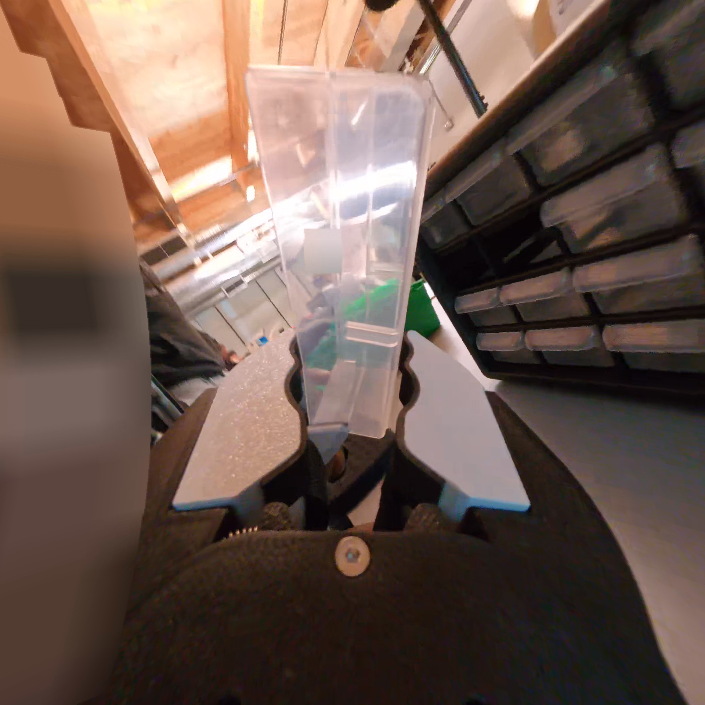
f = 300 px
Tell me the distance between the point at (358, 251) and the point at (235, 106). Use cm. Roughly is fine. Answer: approx 462 cm
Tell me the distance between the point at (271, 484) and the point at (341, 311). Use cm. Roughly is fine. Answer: approx 6 cm
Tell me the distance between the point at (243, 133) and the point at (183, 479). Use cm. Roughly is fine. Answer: approx 480 cm
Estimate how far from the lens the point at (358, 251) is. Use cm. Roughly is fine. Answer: 9 cm from the camera.
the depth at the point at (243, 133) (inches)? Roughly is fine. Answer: 147 in.
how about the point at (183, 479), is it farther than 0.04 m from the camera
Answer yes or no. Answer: Yes.
